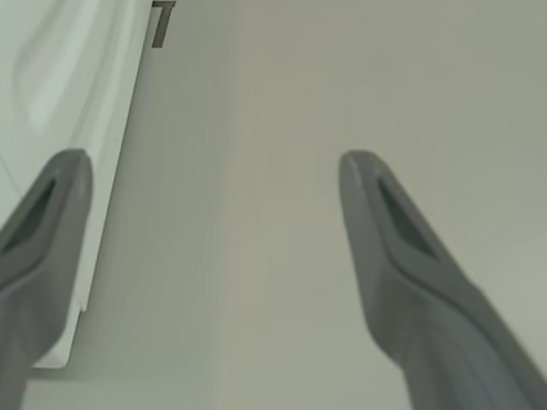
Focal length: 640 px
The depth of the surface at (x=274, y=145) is 608 millimeters.
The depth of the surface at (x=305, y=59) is 677 millimeters.
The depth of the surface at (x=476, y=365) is 76 millimeters.
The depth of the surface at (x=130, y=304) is 507 millimeters.
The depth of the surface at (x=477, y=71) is 660 millimeters.
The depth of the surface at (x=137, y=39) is 660 millimeters.
